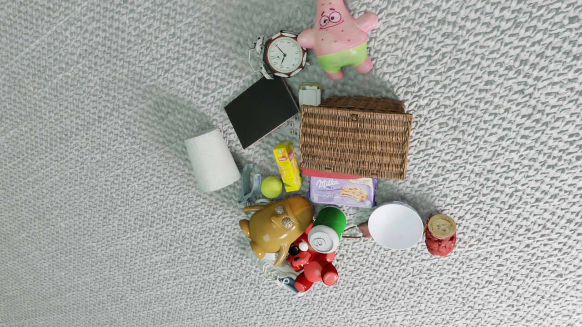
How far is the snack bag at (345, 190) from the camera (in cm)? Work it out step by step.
Endpoints: (308, 191), (375, 193)
Actual size ≈ 18.7 cm
Size in the image = √((375 - 308)² + (193 - 191)²) = 67 px
Focal length ≈ 420 px
Distance = focal length · actual size / size in the image = 420 · 18.7 / 67 = 117.2 cm
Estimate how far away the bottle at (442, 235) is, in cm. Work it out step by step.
Endpoints: (440, 214), (440, 256)
Actual size ≈ 11.3 cm
Size in the image = 256 - 214 = 42 px
Distance = focal length · actual size / size in the image = 420 · 11.3 / 42 = 113.0 cm
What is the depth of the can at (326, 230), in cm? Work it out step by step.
Endpoints: (338, 208), (316, 251)
Actual size ≈ 13.8 cm
Size in the image = √((338 - 316)² + (251 - 208)²) = 48 px
Distance = focal length · actual size / size in the image = 420 · 13.8 / 48 = 120.8 cm
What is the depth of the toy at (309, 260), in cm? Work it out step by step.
Endpoints: (306, 230), (318, 281)
Actual size ≈ 16.3 cm
Size in the image = √((318 - 306)² + (281 - 230)²) = 52 px
Distance = focal length · actual size / size in the image = 420 · 16.3 / 52 = 131.7 cm
